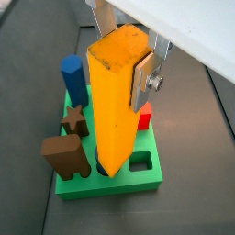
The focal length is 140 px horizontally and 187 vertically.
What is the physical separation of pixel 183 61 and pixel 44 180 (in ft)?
1.79

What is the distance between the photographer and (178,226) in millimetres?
308

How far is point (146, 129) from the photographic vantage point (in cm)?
35.8

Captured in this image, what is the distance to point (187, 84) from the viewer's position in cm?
48.8

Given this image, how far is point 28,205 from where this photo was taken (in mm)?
304

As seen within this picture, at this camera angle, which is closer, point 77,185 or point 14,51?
point 77,185

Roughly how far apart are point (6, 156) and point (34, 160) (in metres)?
0.06

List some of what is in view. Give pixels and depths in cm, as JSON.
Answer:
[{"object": "bright green square board", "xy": [147, 180], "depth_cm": 30.5}]

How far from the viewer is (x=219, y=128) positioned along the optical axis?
410 millimetres

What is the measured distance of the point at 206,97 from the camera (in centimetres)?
46.1

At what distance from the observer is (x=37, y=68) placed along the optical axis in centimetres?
42.0

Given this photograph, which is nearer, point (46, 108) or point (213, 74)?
point (46, 108)

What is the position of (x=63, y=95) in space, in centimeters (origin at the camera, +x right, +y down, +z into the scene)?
(-16.6, -5.5, 46.7)

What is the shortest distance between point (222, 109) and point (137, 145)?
0.986 feet

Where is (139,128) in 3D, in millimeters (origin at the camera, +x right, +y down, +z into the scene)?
(62, 19, 355)

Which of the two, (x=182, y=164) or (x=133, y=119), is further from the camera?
(x=182, y=164)

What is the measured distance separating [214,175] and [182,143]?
0.09m

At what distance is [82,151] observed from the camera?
0.823ft
